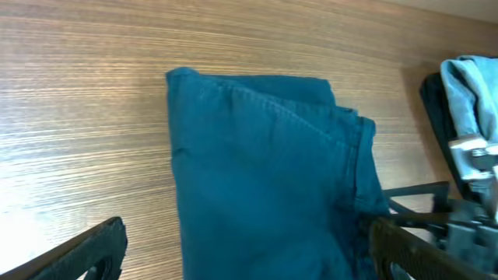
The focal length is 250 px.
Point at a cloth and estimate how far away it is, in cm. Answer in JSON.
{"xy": [278, 194], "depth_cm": 28.8}
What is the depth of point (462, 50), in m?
0.510
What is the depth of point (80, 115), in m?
0.240
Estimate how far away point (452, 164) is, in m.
0.411
